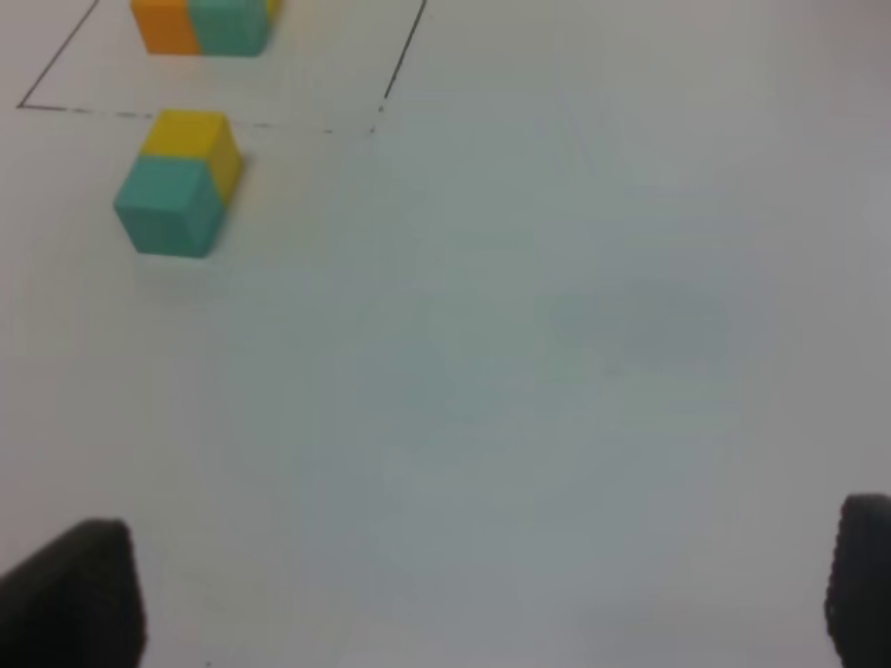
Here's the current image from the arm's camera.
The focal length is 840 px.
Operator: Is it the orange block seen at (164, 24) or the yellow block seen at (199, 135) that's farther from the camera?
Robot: orange block
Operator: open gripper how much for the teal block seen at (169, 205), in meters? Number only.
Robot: 0.057
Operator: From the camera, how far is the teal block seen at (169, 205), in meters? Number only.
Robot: 0.426
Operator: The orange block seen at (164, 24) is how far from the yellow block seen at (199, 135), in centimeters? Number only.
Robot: 13.2
